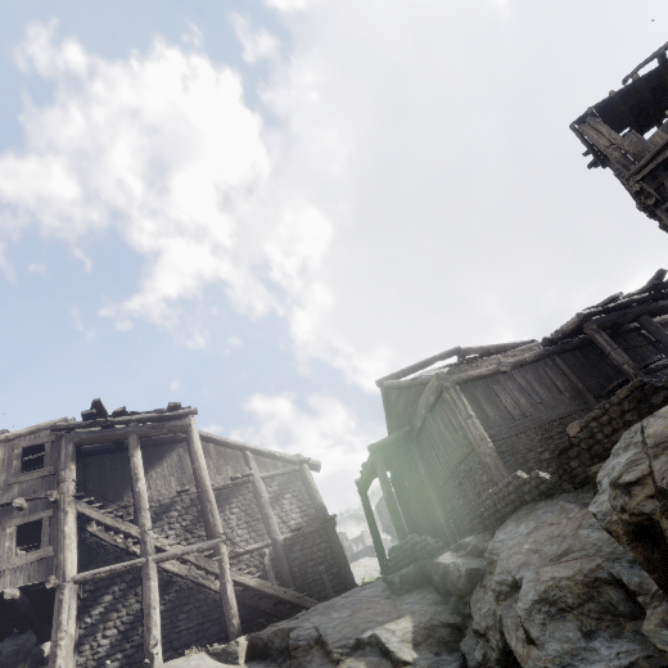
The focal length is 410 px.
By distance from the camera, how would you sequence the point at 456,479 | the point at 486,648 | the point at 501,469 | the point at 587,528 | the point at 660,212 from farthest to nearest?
the point at 456,479 → the point at 501,469 → the point at 660,212 → the point at 486,648 → the point at 587,528

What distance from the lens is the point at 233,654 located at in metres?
10.6

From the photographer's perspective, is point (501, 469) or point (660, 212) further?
point (501, 469)

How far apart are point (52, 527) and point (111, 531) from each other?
2381mm

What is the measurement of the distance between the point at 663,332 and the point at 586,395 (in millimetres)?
3347

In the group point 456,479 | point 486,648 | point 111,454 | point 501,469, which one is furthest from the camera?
point 111,454

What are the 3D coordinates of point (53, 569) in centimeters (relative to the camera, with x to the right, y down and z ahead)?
(-877, 740, 1223)

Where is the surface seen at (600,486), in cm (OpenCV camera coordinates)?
(359, 208, 557)

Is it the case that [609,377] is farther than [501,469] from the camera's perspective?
Yes

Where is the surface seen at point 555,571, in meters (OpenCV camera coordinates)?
(3.52, 3.80, 6.48)

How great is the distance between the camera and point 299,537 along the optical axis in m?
17.2

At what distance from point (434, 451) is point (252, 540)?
844 centimetres

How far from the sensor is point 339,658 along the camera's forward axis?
9.74 metres

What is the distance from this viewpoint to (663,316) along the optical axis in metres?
19.1

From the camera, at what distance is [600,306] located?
15.4 meters

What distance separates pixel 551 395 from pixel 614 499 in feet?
41.3

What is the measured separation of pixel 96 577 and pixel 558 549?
42.7ft

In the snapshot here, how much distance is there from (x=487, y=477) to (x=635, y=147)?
1079cm

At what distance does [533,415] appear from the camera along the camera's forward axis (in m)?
15.0

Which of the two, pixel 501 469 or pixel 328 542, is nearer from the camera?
pixel 501 469

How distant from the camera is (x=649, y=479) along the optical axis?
13.3 ft

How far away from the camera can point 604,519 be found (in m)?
4.56

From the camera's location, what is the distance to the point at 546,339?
16862 mm
